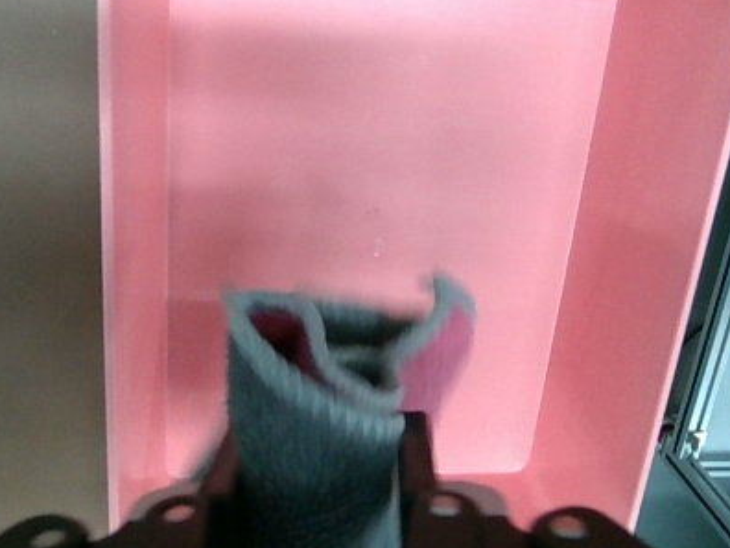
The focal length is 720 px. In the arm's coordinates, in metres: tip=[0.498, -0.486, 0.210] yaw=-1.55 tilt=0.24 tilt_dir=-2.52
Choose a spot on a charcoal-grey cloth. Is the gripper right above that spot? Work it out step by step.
Charcoal-grey cloth: at (312, 443)
Spot straight below the gripper: (331, 447)
Gap right in the picture ≈ -0.004 m
Gap up in the picture ≈ 0.024 m
Picture right, in the arm's axes = (cos(yaw), sin(yaw)) = (cos(-1.55), sin(-1.55)) = (0.021, -1.000)
Picture up, in the arm's axes = (-sin(yaw), cos(yaw)) = (1.000, 0.021)
Move = gap right × picture right + gap up × picture up = -0.004 × (0.021, -1.000) + 0.024 × (1.000, 0.021) = (0.024, 0.005) m
New position = tip + move = (0.498, -0.486) + (0.024, 0.005) = (0.522, -0.481) m
Length of the move = √(0.024² + 0.005²) = 0.025 m
Lined up (within 0.02 m)? 0.025 ≥ 0.02, so no
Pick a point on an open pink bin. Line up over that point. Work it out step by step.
Open pink bin: at (594, 203)
Spot straight below the gripper: (331, 447)
Gap right in the picture ≈ 0.158 m
Gap up in the picture ≈ -0.020 m (as if seen from straight overhead; perspective puts the point's pixel above the landing spot)
Picture right, in the arm's axes = (cos(yaw), sin(yaw)) = (cos(-1.55), sin(-1.55)) = (0.021, -1.000)
Picture up, in the arm's axes = (-sin(yaw), cos(yaw)) = (1.000, 0.021)
Move = gap right × picture right + gap up × picture up = 0.158 × (0.021, -1.000) + (-0.020) × (1.000, 0.021) = (-0.017, -0.158) m
New position = tip + move = (0.498, -0.486) + (-0.017, -0.158) = (0.481, -0.644) m
Length of the move = √((-0.017)² + (-0.158)²) = 0.159 m
Lined up to begin with (within 0.02 m)? 0.159 ≥ 0.02, so no
